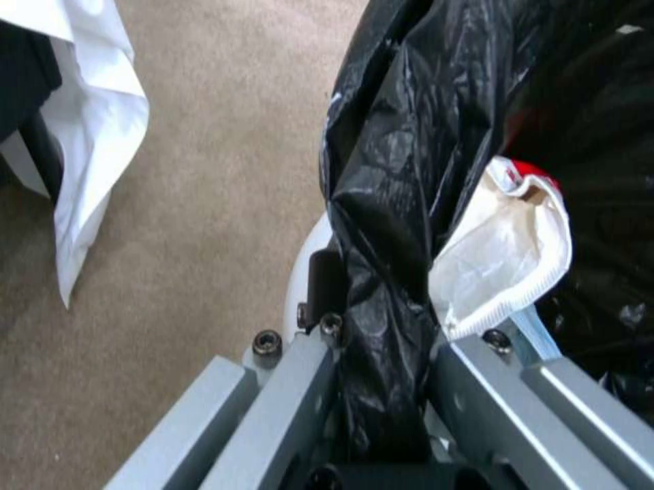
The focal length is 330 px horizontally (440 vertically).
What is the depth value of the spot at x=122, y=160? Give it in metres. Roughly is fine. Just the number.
0.41

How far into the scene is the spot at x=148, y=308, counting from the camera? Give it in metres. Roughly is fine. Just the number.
0.47

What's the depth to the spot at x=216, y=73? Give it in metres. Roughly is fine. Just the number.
0.69

